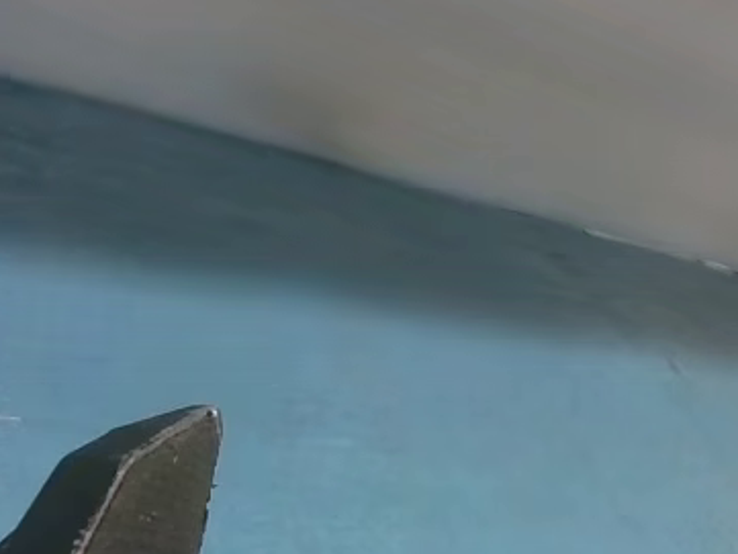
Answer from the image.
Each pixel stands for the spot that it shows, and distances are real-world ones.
The point at <178, 248> and the point at <497, 510> are 17.6 cm apart.
Of the point at <29, 166> and the point at <481, 111>, the shallower in depth is the point at <29, 166>.
Between the point at <497, 510> and the point at <661, 411>, the nearer to the camera turns out to be the point at <497, 510>.
The distance from the camera to the point at <78, 88> comes out to 44.7 cm.
Looking at the point at <37, 285> and the point at <178, 248>, what sits nearer the lens is the point at <37, 285>.
